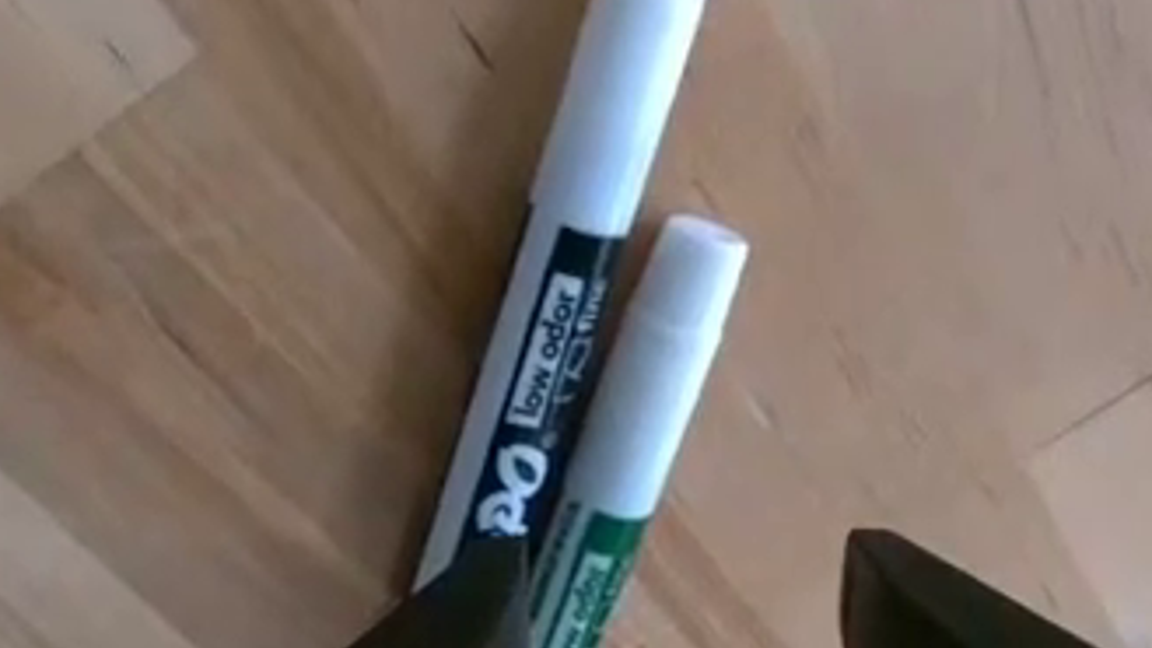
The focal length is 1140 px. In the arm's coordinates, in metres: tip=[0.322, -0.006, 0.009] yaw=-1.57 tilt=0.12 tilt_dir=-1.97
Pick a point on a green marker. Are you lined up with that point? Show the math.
Green marker: at (625, 457)
Spot straight below the gripper: (673, 506)
Gap right in the picture ≈ -0.006 m
Gap up in the picture ≈ 0.007 m
Picture right, in the arm's axes = (cos(yaw), sin(yaw)) = (cos(-1.57), sin(-1.57)) = (0.001, -1.000)
Picture up, in the arm's axes = (-sin(yaw), cos(yaw)) = (1.000, 0.001)
Move = gap right × picture right + gap up × picture up = -0.006 × (0.001, -1.000) + 0.007 × (1.000, 0.001) = (0.007, 0.006) m
Goal = tip + move = (0.322, -0.006) + (0.007, 0.006) = (0.329, 0.000) m
Length of the move = √(0.007² + 0.006²) = 0.009 m
Lined up (within 0.02 m)? 0.009 < 0.02, so yes
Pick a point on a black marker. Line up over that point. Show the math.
Black marker: at (579, 246)
Spot straight below the gripper: (673, 506)
Gap right in the picture ≈ -0.011 m
Gap up in the picture ≈ 0.029 m
Picture right, in the arm's axes = (cos(yaw), sin(yaw)) = (cos(-1.57), sin(-1.57)) = (0.001, -1.000)
Picture up, in the arm's axes = (-sin(yaw), cos(yaw)) = (1.000, 0.001)
Move = gap right × picture right + gap up × picture up = -0.011 × (0.001, -1.000) + 0.029 × (1.000, 0.001) = (0.029, 0.011) m
Goal = tip + move = (0.322, -0.006) + (0.029, 0.011) = (0.351, 0.005) m
Length of the move = √(0.029² + 0.011²) = 0.031 m
Lined up to begin with (within 0.02 m)? 0.031 ≥ 0.02, so no
